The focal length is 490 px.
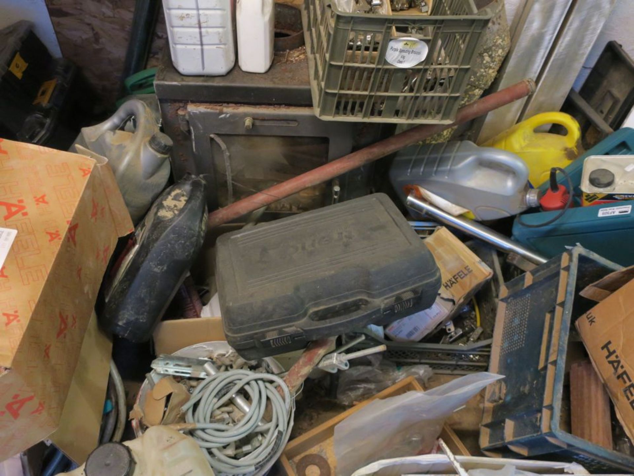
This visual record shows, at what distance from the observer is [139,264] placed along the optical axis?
1.24 meters

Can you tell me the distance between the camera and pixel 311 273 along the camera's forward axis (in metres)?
1.15

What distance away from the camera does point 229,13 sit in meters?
1.21

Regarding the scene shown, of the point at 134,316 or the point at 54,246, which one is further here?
the point at 134,316

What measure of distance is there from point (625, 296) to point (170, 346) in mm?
1231

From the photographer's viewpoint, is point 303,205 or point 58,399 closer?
point 58,399

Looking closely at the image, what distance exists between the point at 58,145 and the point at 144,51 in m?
0.52

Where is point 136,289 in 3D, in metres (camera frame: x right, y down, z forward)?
(-0.46, 0.13, 1.25)

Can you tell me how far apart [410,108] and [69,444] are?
115 cm

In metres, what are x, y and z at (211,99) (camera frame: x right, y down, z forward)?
(-0.29, -0.38, 1.32)

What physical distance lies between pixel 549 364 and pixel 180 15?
1265mm

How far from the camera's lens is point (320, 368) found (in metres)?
1.28

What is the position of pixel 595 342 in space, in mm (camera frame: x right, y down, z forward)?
(725, 273, 1269)

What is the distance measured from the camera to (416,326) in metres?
1.58

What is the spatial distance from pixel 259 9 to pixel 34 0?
1213 millimetres

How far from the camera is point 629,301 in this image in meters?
1.18

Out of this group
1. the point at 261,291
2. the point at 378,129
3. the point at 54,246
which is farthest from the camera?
the point at 378,129

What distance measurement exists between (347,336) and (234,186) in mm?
594

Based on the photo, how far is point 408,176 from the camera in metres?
1.70

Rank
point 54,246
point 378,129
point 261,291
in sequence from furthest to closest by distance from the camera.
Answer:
point 378,129 > point 261,291 > point 54,246

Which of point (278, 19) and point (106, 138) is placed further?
point (278, 19)

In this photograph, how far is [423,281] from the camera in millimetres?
1190

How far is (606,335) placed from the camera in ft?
4.04
